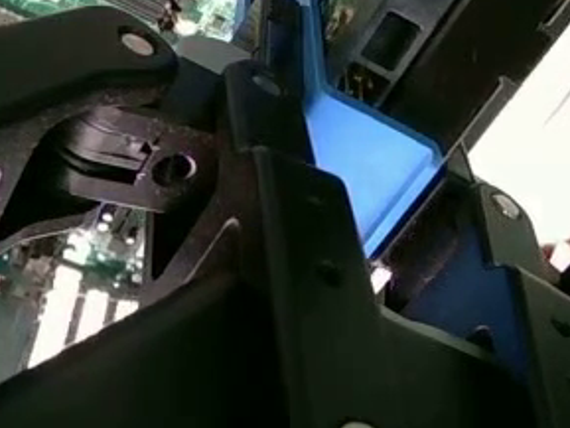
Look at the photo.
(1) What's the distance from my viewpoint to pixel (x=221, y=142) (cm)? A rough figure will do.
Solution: 11 centimetres
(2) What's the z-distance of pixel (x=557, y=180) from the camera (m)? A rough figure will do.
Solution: 0.50 metres
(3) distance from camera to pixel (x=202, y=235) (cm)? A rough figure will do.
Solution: 11 centimetres
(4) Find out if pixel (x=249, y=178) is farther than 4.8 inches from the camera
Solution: nope
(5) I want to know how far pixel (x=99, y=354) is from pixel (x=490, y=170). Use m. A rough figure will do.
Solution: 0.44 metres
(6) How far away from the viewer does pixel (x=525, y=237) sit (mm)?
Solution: 125 millimetres
